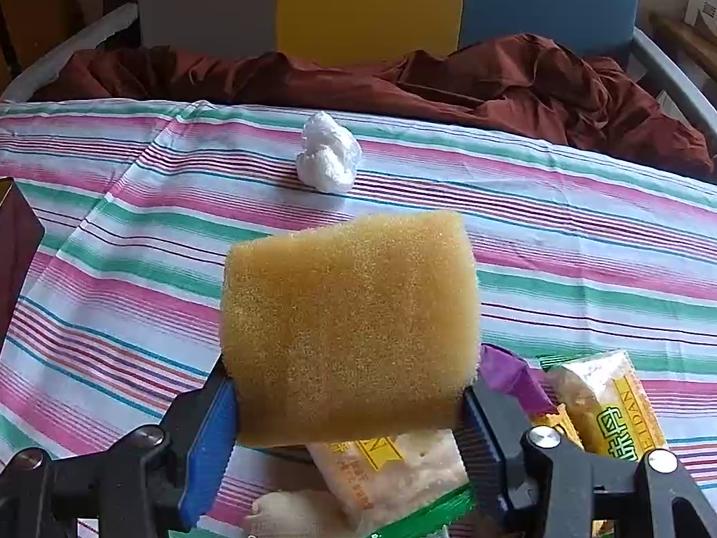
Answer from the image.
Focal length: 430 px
Operator: Suppose a person claims the yellow sponge is farther from the lens than the purple wrapper. Is that person right or wrong?
Robot: wrong
Operator: Would a student be correct in claiming the camera is closer to the crumpled white tissue than to the yellow sponge?
Robot: no
Operator: Which way would a fan aimed from the yellow sponge at the purple wrapper push the air, right or left as seen by the camera?
Robot: right
Operator: Which way, left or right in the camera's view, would the crumpled white tissue move if kicked on the side turned away from the purple wrapper?
Robot: right
